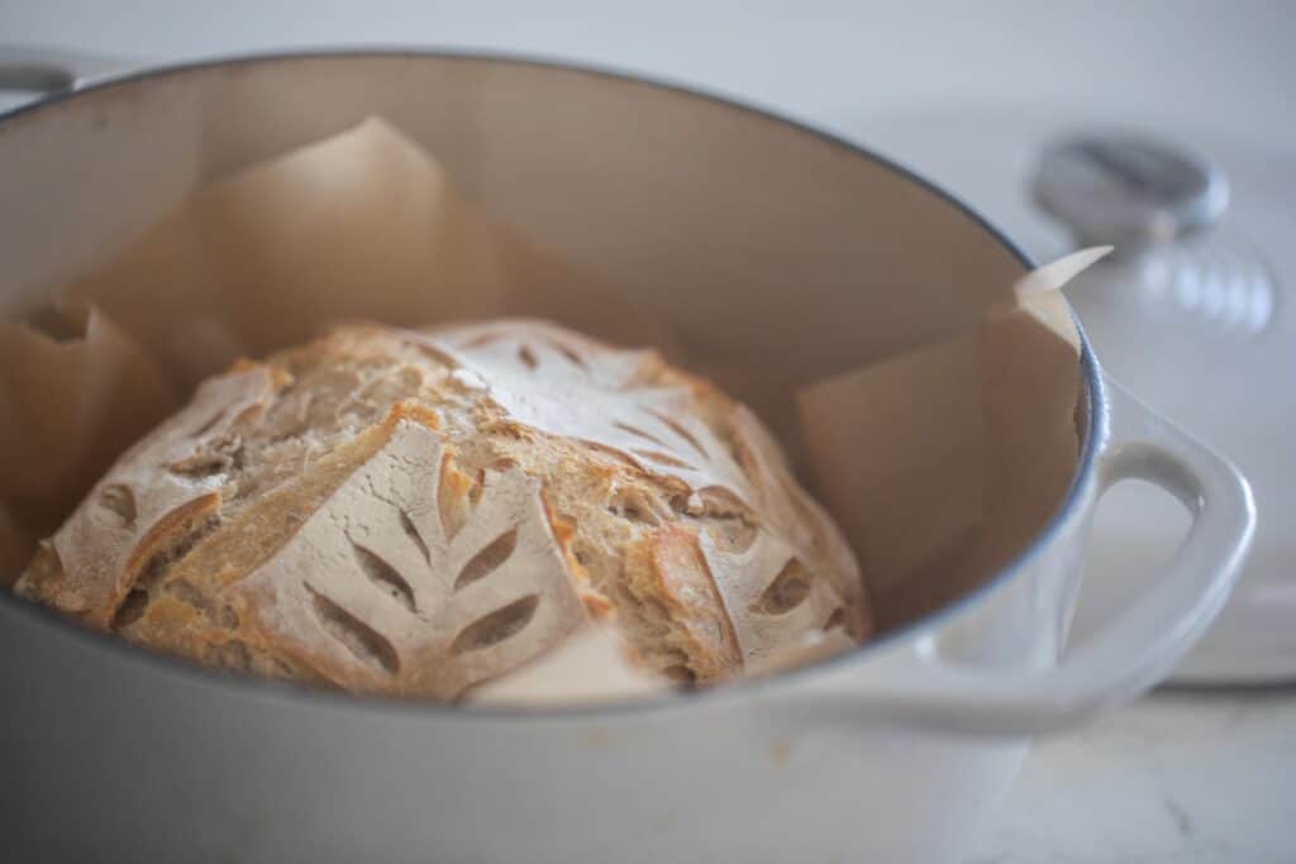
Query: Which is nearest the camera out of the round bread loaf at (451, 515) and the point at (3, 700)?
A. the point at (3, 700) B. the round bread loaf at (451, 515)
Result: A.
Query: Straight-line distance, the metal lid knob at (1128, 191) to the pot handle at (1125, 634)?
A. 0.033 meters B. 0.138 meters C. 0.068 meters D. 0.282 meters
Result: D.
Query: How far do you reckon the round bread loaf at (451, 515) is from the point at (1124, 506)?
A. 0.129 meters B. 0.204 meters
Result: B.
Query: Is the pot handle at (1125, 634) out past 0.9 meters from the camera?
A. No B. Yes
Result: A.
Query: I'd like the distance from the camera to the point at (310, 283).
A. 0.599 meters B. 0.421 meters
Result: A.
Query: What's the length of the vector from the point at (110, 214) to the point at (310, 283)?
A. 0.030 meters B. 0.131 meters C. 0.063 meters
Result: C.
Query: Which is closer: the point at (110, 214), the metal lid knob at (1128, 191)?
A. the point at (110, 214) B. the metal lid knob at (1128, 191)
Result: A.
